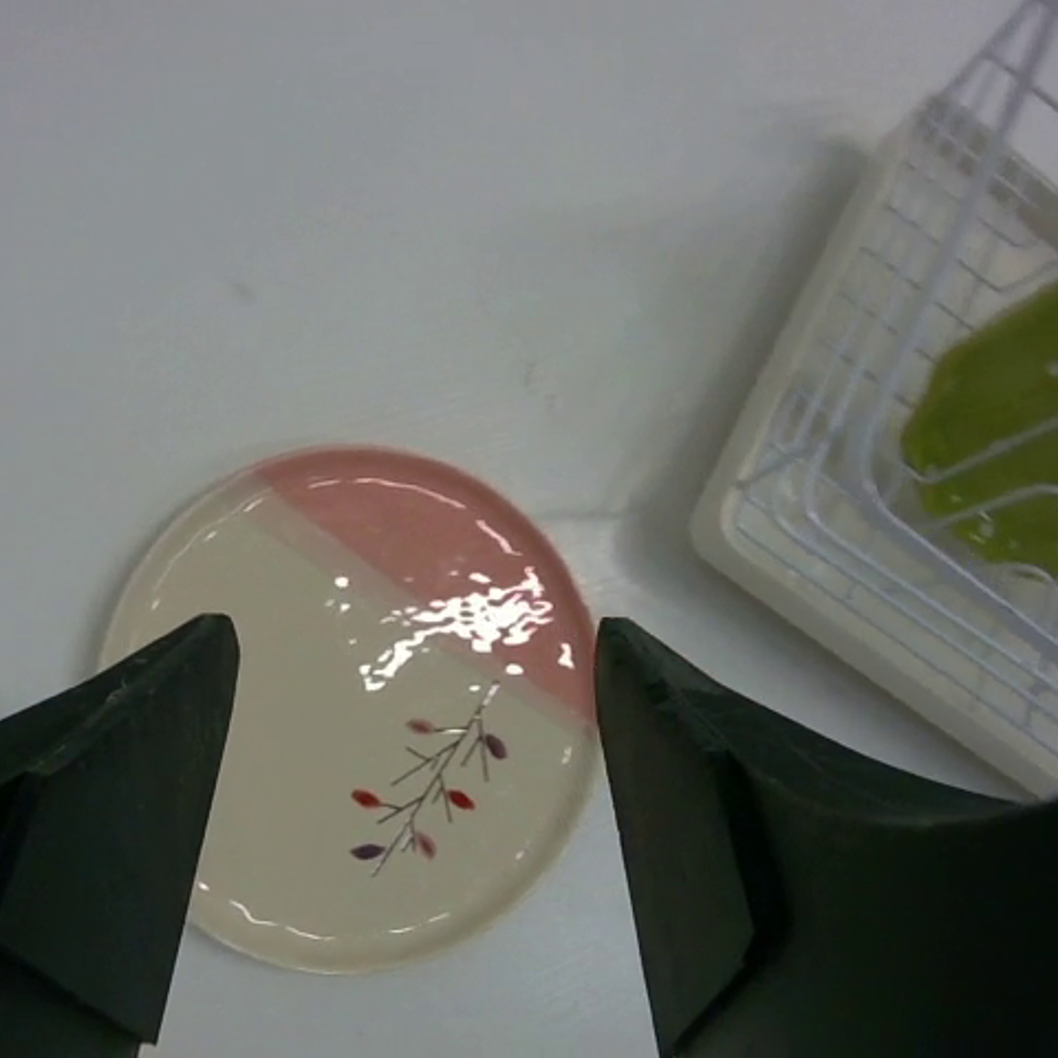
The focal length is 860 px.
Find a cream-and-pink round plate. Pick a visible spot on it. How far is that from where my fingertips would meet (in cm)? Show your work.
Where the fingertips would meet: pixel (411, 606), depth ≈ 14.9 cm
Cream-and-pink round plate: pixel (411, 754), depth ≈ 35.1 cm
Ahead = object depth - fingertip depth = 35.1 - 14.9 = 20.2 cm
Right of the fingertips ≈ -0.8 cm
Down from the fingertips ≈ 8.3 cm
Total distance = sqrt(ahead^2 + right^2 + down^2) = sqrt(20.2^2 + (-0.8)^2 + 8.3^2) = 21.9 cm
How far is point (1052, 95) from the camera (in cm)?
52.9
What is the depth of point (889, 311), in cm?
43.4
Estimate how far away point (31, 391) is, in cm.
34.3
